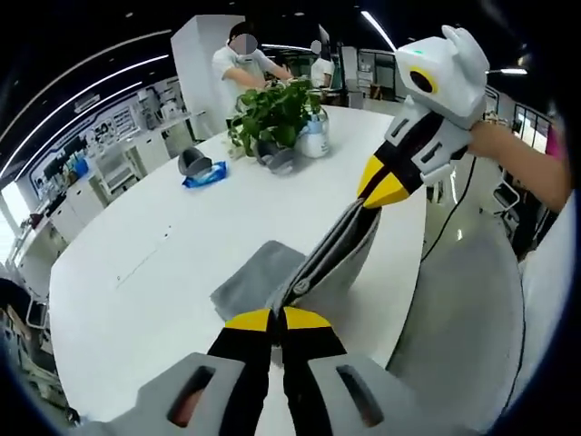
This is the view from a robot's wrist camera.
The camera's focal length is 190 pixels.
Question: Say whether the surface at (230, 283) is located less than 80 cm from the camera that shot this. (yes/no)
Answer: Yes.

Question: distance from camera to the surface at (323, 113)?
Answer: Approx. 64.6 cm.

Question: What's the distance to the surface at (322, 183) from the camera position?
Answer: Approx. 56.3 cm.

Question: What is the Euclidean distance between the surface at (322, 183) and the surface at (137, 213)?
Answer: Approx. 68.3 cm.

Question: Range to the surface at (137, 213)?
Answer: Approx. 58.1 cm.

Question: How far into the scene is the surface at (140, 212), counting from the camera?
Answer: Approx. 58.4 cm.

